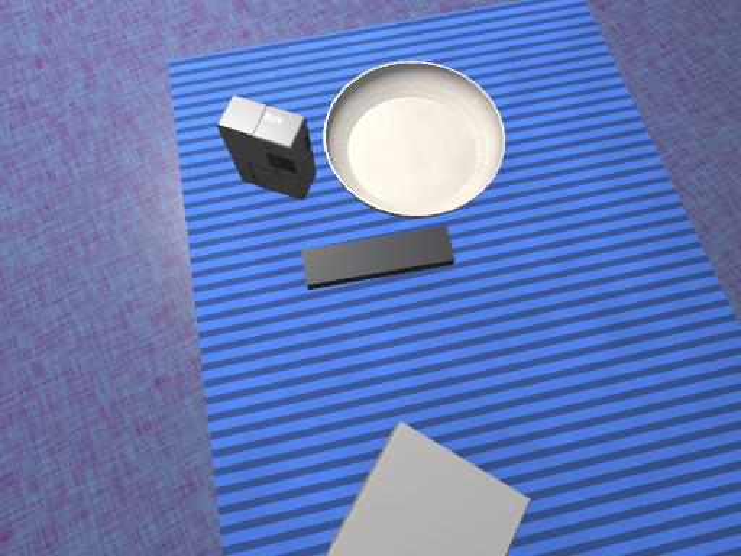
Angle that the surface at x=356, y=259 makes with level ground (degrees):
0
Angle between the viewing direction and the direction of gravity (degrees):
19
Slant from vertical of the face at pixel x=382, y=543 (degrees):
90
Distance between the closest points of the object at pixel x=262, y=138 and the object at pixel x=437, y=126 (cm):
0.8
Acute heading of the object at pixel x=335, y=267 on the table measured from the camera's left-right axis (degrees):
10
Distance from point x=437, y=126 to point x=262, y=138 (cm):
13.2
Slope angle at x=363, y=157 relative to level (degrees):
0
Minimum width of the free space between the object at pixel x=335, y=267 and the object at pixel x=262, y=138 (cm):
3.9
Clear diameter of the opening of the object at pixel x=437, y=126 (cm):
11.6
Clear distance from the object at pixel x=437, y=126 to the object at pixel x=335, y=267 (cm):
0.7
